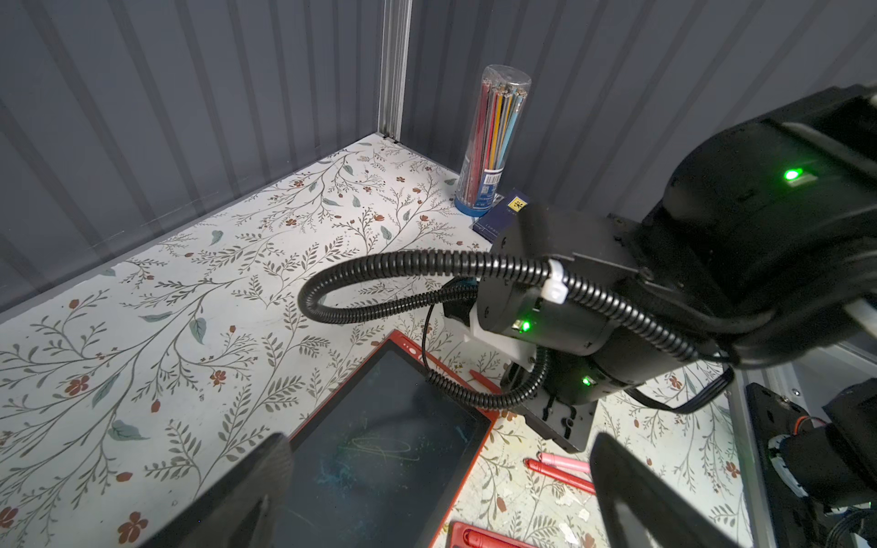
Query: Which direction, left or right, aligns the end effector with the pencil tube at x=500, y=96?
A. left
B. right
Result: B.
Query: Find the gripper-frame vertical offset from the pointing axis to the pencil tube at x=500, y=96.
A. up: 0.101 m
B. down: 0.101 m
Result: A.
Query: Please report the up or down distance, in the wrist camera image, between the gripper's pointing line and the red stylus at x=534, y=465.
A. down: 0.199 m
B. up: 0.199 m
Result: A.
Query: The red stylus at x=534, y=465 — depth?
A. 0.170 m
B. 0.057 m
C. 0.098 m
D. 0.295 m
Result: D.
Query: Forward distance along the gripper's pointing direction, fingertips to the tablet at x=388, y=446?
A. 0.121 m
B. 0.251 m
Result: A.
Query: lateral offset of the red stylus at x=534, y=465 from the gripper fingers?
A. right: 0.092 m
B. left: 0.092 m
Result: A.
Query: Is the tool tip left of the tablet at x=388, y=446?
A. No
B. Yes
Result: A.
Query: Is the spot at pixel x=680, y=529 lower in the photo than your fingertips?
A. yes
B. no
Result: A.
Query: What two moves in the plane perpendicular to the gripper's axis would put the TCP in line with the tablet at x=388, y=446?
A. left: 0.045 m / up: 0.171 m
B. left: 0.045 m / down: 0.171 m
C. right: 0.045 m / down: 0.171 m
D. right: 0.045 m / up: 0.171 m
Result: B.
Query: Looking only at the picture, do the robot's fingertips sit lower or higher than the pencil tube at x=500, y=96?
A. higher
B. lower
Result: B.
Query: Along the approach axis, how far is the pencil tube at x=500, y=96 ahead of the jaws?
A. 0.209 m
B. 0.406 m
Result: B.
